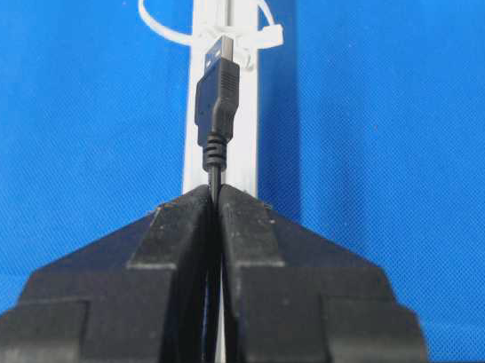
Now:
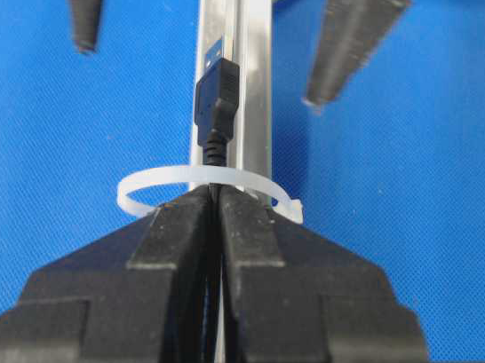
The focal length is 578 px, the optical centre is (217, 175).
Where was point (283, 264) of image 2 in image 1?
on the gripper
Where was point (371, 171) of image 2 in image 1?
[343, 32]
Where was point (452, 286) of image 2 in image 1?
[407, 116]
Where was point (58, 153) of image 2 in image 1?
[84, 16]
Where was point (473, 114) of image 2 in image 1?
out of view
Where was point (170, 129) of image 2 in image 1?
out of view
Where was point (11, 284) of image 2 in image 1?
[51, 110]
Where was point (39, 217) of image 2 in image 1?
[71, 62]
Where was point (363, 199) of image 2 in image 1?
[336, 52]
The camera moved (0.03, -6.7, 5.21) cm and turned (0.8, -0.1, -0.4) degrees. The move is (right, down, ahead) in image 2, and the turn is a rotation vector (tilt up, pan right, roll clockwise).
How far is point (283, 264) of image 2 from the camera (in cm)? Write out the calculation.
In image 1: it moves with the camera, so can't triangulate
Estimated depth ≈ 8.3 cm
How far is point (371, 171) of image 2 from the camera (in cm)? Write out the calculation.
In image 1: (343, 32)
Lens distortion: small
Corrected for the turn = (343, 32) rotated by (-0.8, 0.1, 0.4) degrees = (345, 41)
Shift in y = 41 - 171 = -130 px
Pixels from centre = 41 - 175 = -134 px
Depth = (focal length * move down - pixels from centre * move ahead) / shift = (578 * (-6.7) - (-134) * 5.21) / (-130) = (-3872.6 - (-698.14)) / (-130) = -3174.46 / (-130) = 24.4 cm
